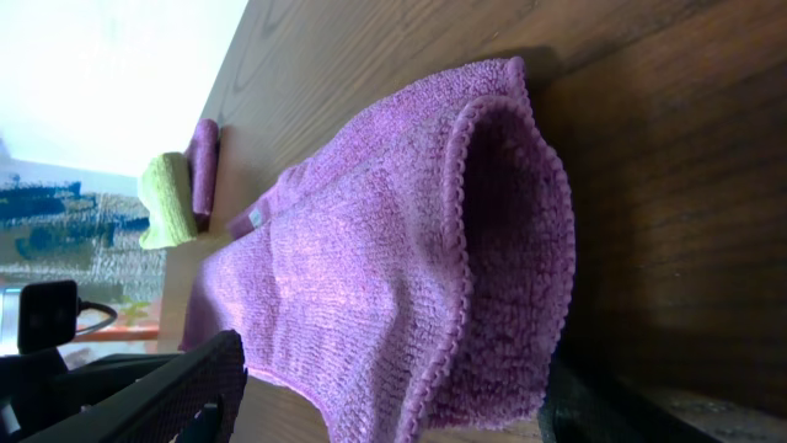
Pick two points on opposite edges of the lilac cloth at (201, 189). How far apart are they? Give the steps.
Real size ≈ 14.2 cm
Edges: (201, 119), (201, 230)
Apparent size = 230 - 119 = 111 px
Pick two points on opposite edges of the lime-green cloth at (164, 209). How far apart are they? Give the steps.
Real size ≈ 11.4 cm
Edges: (158, 156), (169, 247)
Apparent size = sqrt((169 - 158)^2 + (247 - 156)^2) = 92 px
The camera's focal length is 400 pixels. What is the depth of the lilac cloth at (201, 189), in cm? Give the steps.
Distance from the camera = focal length * real size / apparent size = 400 * 14.2 / 111 = 51.2 cm
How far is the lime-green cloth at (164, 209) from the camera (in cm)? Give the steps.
Distance from the camera = focal length * real size / apparent size = 400 * 11.4 / 92 = 49.6 cm
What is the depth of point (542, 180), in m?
0.081
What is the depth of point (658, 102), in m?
0.082
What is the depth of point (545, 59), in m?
0.107
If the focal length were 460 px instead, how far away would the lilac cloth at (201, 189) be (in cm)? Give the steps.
Distance from the camera = focal length * real size / apparent size = 460 * 14.2 / 111 = 58.8 cm
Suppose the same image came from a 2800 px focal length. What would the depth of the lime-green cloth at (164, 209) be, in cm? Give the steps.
Distance from the camera = focal length * real size / apparent size = 2800 * 11.4 / 92 = 347.0 cm
